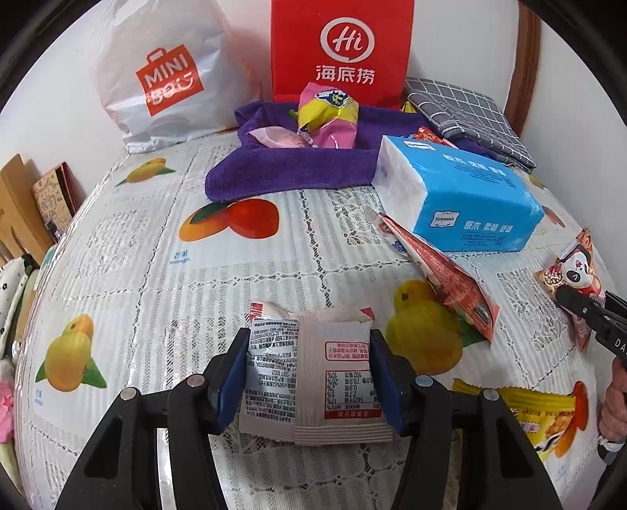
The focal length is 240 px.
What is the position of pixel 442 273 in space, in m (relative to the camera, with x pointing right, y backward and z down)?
(0.079, -0.128, 0.000)

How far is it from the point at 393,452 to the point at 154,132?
0.451 meters

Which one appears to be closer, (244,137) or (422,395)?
(422,395)

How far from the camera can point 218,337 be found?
0.122 metres

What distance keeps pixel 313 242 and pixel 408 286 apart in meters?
0.072

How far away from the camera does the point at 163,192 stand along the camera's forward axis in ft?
0.681

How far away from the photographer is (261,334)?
4.13 inches

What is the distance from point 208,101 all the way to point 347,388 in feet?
1.225

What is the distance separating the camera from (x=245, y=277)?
0.147 metres

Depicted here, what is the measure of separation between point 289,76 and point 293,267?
1.062 feet

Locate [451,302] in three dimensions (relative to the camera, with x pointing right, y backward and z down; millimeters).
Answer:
(90, -134, 19)

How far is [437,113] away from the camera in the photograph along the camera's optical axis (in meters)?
0.297

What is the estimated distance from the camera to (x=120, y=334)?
0.115 meters

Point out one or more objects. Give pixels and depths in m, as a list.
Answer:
- white snack packet (314, 377): 0.093 m
- blue tissue pack (463, 196): 0.130 m

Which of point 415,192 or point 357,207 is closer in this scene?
point 415,192

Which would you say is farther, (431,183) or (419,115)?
(419,115)

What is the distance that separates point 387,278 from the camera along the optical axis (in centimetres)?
15.2

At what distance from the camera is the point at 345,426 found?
0.084 m
